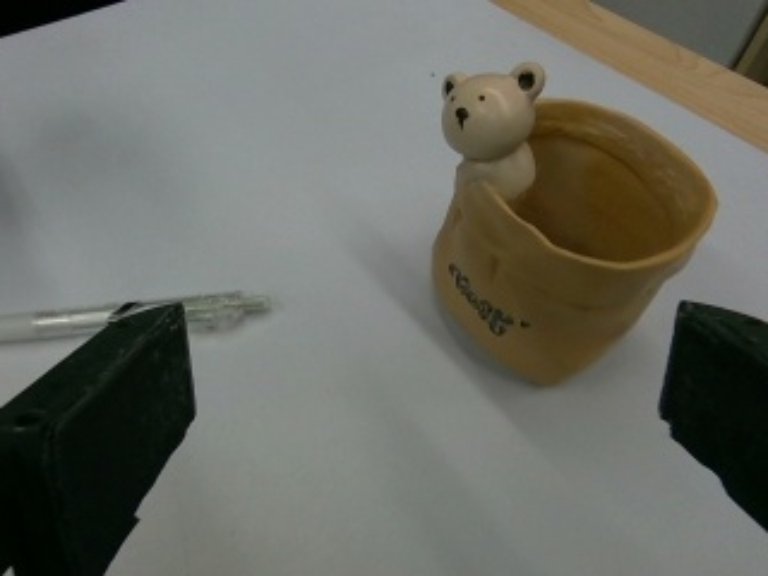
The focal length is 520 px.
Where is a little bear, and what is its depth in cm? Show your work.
Pixel: (488, 114)
Edges: (493, 75), (493, 186)
Apparent size = 186 - 75 = 111 px
Actual size ≈ 3.1 cm
Distance = focal length * actual size / apparent size = 520 * 3.1 / 111 = 14.5 cm
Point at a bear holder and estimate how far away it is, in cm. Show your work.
Pixel: (584, 205)
Edges: (458, 324), (607, 112)
Apparent size = sqrt((607 - 458)^2 + (324 - 112)^2) = 259 px
Actual size ≈ 9.4 cm
Distance = focal length * actual size / apparent size = 520 * 9.4 / 259 = 18.9 cm
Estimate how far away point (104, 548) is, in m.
0.07
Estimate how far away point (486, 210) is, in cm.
16.1
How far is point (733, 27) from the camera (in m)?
1.18
